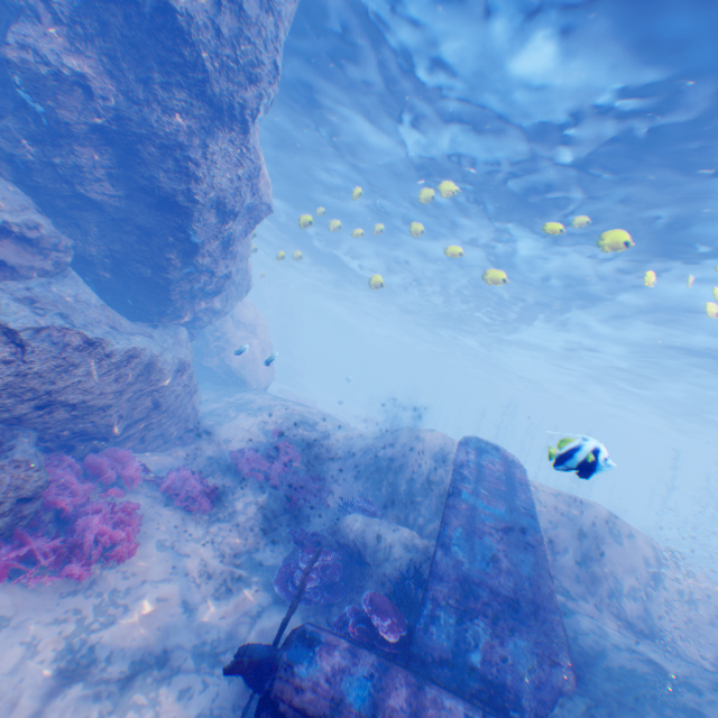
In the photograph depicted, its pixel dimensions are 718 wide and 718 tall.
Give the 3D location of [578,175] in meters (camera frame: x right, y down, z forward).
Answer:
(6.92, -5.79, 11.33)

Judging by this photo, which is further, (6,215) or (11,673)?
(6,215)

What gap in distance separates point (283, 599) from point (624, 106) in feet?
45.1

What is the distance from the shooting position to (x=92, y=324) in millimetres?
7746

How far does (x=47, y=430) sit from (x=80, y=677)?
4386 mm

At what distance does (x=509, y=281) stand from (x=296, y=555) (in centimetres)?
1857

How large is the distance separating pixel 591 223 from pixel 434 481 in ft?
36.3

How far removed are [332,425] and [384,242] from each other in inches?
483

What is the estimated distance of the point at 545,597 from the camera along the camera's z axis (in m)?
6.78

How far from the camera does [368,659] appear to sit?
4832mm

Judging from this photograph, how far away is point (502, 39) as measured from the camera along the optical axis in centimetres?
825

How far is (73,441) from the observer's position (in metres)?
7.81

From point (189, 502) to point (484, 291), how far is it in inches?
845

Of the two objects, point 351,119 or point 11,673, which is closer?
point 11,673

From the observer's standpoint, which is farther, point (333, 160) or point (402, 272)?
point (402, 272)

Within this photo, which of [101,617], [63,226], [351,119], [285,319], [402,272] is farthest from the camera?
[285,319]

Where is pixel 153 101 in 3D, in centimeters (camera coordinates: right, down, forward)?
(-443, -554, 773)

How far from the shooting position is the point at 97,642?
516 centimetres

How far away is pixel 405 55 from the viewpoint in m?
9.54

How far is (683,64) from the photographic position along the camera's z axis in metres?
7.39

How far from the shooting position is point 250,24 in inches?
299

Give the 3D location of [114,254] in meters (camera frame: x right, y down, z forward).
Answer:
(-6.43, -2.76, 9.45)

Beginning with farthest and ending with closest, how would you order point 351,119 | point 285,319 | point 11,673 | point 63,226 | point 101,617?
point 285,319, point 351,119, point 63,226, point 101,617, point 11,673
